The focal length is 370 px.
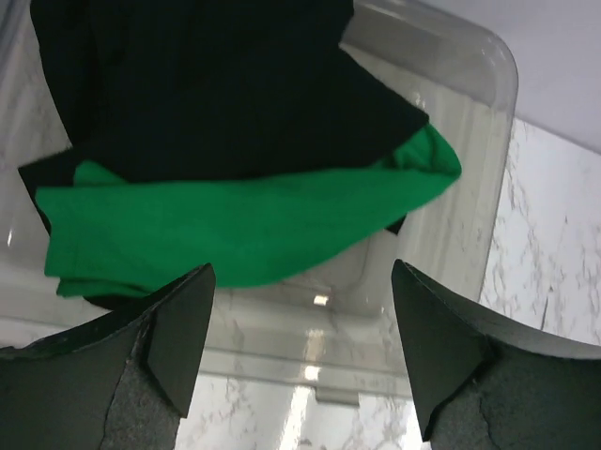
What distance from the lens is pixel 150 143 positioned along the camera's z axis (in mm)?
257

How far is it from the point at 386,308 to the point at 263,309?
12.6 cm

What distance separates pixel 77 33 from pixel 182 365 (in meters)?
0.28

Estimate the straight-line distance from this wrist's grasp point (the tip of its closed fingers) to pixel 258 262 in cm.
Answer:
16.5

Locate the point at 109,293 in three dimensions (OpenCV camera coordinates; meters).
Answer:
(-0.158, 0.054, 0.293)

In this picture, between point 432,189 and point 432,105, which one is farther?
point 432,105

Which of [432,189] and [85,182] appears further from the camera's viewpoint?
[432,189]

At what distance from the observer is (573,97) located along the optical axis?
1.157ft

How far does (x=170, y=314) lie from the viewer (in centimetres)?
10.1

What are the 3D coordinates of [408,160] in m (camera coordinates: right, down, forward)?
(0.083, -0.053, 0.297)

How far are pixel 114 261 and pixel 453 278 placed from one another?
32.8 centimetres

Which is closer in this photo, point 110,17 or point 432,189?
point 110,17

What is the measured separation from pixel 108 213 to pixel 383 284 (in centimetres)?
25.8

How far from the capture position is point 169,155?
0.26 metres

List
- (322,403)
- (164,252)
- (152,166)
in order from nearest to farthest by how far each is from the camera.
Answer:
(152,166) → (164,252) → (322,403)

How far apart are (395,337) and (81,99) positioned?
1.167ft

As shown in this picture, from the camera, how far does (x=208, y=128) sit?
0.816ft

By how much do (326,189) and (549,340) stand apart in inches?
8.65

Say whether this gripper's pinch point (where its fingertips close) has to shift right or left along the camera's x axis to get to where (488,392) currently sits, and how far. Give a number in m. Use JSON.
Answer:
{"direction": "right", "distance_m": 0.037}

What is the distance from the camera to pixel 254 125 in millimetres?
247

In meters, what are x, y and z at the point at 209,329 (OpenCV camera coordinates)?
(-0.088, 0.095, 0.338)

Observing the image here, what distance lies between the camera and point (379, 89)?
0.923ft

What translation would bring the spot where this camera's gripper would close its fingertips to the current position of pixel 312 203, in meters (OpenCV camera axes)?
(0.007, -0.036, 0.139)

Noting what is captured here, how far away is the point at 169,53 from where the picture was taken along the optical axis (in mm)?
241

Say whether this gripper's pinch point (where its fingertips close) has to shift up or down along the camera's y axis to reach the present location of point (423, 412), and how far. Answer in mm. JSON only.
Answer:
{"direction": "down", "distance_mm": 38}

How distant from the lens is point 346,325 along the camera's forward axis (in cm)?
36.7

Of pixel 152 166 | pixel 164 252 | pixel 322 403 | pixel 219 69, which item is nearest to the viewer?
pixel 219 69
